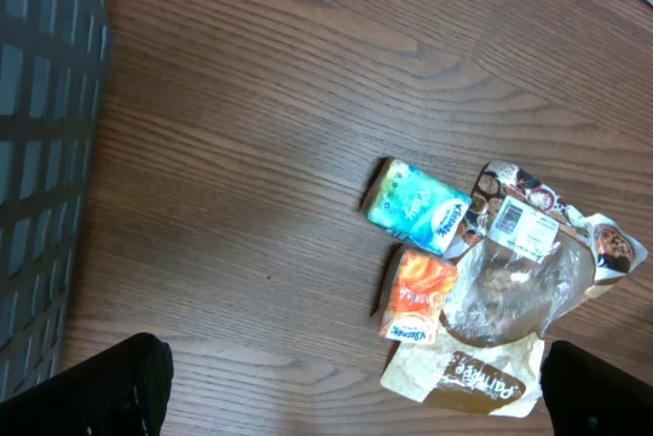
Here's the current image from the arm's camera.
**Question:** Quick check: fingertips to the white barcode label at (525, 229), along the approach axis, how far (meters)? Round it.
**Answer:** 0.22 m or so.

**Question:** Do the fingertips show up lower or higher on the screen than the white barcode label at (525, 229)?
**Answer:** In the image, the fingertips appear lower than the white barcode label at (525, 229).

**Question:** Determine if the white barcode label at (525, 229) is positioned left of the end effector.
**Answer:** Nope

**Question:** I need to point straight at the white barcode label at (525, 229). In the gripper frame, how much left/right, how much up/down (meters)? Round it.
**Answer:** The gripper should go 0.14 m to the right and 0.08 m down.

